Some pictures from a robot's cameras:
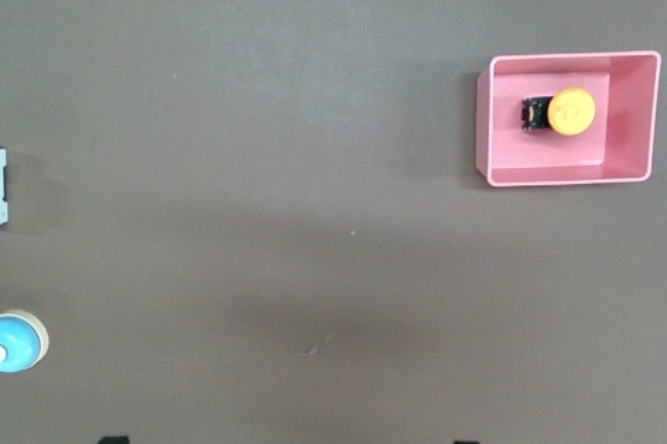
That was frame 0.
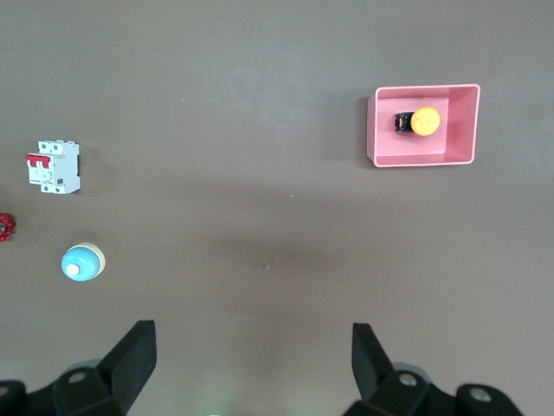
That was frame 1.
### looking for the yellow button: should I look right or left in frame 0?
right

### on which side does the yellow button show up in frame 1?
right

